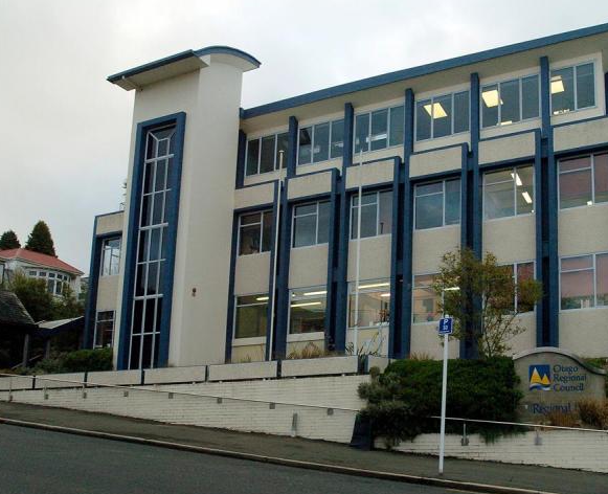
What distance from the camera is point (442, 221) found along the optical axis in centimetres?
3149

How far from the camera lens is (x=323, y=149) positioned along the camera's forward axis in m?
36.1

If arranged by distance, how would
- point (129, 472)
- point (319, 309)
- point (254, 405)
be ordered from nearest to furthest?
point (129, 472) < point (254, 405) < point (319, 309)

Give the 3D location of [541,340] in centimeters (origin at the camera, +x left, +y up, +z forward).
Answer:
(-721, -284, 2774)

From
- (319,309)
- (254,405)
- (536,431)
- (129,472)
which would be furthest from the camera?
(319,309)

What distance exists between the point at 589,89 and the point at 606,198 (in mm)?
4110

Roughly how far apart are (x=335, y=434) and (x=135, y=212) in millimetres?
15392

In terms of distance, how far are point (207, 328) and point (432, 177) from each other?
33.2 feet

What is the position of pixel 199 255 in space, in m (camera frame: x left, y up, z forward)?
(3.96, -0.34, 34.57)

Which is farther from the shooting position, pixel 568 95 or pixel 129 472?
pixel 568 95

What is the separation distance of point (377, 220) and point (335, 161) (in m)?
3.55

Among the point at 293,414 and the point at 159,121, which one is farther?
the point at 159,121

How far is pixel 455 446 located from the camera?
2265 cm

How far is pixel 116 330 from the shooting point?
3538cm

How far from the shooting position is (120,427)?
2432 centimetres

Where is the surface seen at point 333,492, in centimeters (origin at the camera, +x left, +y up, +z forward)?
(-48, -404, 1505)

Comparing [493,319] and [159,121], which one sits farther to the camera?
[159,121]

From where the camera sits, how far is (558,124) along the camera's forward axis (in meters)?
30.1

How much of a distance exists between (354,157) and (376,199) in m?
2.38

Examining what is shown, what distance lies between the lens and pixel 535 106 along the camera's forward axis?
30991 mm

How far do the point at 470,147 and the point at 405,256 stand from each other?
440 cm

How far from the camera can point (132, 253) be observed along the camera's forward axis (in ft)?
118

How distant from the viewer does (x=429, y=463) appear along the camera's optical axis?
68.8 ft
